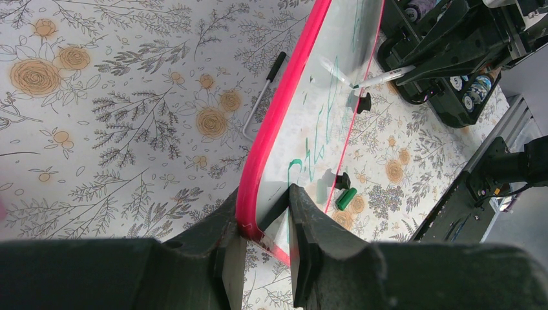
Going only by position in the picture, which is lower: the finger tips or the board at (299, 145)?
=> The finger tips are lower in the picture.
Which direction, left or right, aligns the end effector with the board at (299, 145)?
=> Confirmed: right.
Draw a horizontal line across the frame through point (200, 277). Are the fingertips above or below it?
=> The fingertips appear above point (200, 277) in the frame.
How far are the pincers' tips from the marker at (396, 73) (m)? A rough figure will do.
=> The marker at (396, 73) is 0.25 m away.
